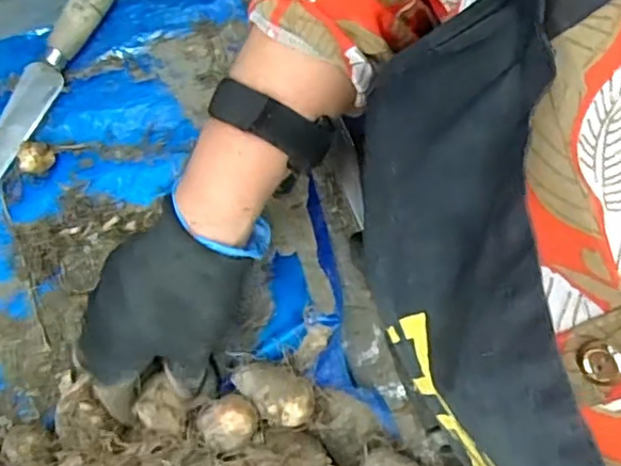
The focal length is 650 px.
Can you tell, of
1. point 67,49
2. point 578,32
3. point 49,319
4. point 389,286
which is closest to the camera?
point 578,32

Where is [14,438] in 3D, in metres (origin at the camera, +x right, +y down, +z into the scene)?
(-0.178, 0.124, 0.388)

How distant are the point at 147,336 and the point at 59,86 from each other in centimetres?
22.5

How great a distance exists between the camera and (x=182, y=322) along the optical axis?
1.165ft

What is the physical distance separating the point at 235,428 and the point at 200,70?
25.7cm

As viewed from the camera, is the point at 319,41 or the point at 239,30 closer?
the point at 319,41

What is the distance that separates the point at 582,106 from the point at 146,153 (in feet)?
1.145

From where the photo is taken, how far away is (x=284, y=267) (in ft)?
1.452

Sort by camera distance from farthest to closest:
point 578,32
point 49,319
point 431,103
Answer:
point 49,319 > point 431,103 > point 578,32

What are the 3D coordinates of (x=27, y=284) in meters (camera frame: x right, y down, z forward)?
(-0.194, 0.035, 0.441)

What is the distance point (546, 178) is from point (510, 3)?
0.052 m

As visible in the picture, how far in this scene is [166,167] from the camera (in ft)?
1.528

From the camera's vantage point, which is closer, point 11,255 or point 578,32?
point 578,32

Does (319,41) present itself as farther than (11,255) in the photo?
No

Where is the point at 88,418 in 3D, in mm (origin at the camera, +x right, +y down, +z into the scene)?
(-134, 112, 390)

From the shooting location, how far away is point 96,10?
474mm

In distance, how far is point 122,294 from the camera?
351mm

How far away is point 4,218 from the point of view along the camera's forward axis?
17.90 inches

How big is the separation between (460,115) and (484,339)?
0.230 ft

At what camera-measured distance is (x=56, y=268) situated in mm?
442

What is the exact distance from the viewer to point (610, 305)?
0.590 feet

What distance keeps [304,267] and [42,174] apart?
20.1 centimetres

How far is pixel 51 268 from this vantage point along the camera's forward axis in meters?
0.442
